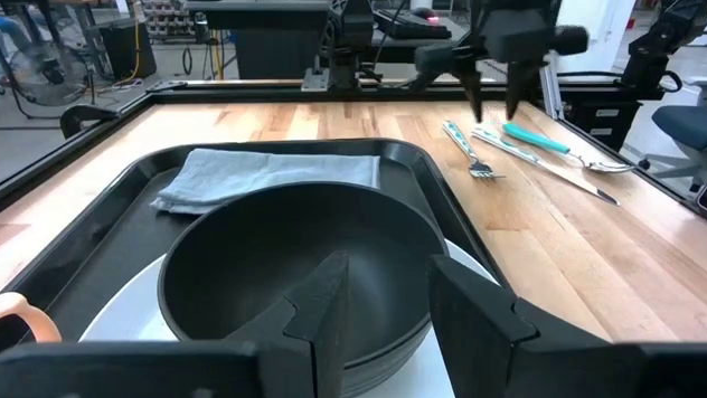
Tell which is farther away: the spot at pixel column 111, row 255 or the spot at pixel column 377, row 330. Answer: the spot at pixel column 111, row 255
Estimate depth: the spot at pixel column 682, row 157. Answer: 1910 mm
Which object, the spot at pixel column 345, row 40 or the spot at pixel column 275, row 226, has more distance to the camera? Answer: the spot at pixel column 345, row 40
